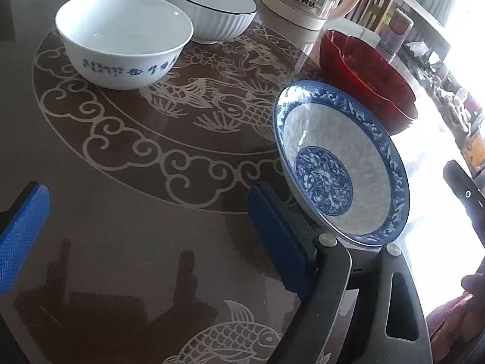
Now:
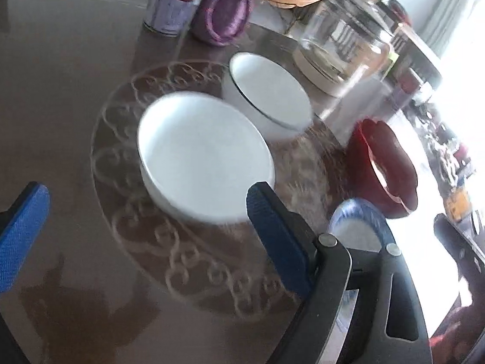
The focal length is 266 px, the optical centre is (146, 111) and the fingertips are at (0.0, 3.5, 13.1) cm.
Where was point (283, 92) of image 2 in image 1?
out of view
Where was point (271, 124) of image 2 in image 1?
[202, 11]
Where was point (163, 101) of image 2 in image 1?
out of view
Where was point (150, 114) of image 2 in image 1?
[70, 5]
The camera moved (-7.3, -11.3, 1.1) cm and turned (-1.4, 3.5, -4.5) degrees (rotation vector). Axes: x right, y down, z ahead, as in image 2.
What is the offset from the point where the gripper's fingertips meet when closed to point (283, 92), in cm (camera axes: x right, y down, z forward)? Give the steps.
In image 1: out of view, so can't triangulate
Depth by eye ≈ 29.9 cm
Right of the camera ≈ 17.0 cm
Down from the camera ≈ -2.4 cm
Offset = (right, down, depth) - fingertips = (17.0, -2.4, 29.9) - (0.0, 3.5, 13.1) = (17.0, -5.9, 16.8) cm
Between the fingers? no
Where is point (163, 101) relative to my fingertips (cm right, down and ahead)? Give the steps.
In image 1: out of view, so can't triangulate
Depth by eye ≈ 21.4 cm
Right of the camera = (x - centre x) * depth / focal length = (163 - 146) * 21.4 / 266 = 1.4 cm
Down from the camera = (y - centre y) * depth / focal length = (101 - 111) * 21.4 / 266 = -0.8 cm
Offset = (right, down, depth) - fingertips = (1.4, -0.8, 21.4) - (0.0, 3.5, 13.1) = (1.4, -4.3, 8.3) cm
Between the fingers? no
